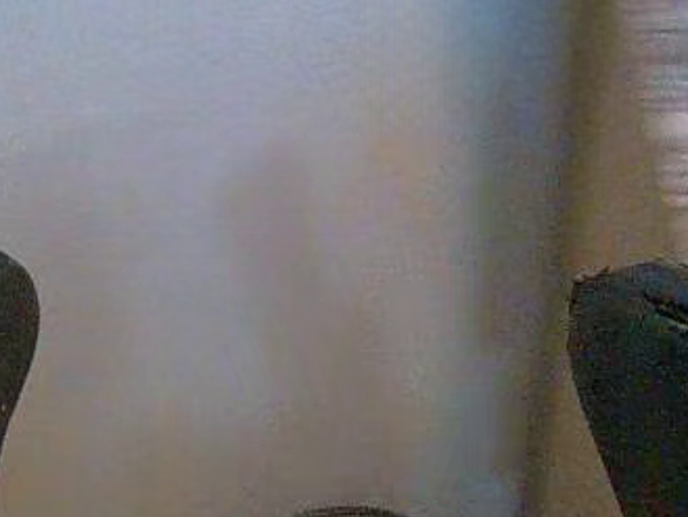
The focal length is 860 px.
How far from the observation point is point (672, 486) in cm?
8.7

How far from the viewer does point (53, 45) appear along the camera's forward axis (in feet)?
1.59

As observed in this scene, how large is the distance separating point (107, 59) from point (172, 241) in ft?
0.47

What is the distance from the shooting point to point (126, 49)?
1.656 ft

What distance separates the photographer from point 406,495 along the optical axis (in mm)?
860

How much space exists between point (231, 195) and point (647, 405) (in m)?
0.52

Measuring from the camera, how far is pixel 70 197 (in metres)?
0.54

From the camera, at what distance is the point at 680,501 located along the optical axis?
0.09 m

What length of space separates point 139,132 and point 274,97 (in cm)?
9.3

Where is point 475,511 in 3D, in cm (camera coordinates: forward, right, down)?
(90.9, 13.3, 26.0)

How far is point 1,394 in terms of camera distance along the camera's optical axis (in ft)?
0.27

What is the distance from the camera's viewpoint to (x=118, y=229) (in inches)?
22.36

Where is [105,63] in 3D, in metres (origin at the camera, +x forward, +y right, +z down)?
(0.505, -0.145, -0.119)

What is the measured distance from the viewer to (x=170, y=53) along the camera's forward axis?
0.52 metres

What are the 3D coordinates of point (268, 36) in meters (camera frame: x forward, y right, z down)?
(0.536, -0.048, -0.141)
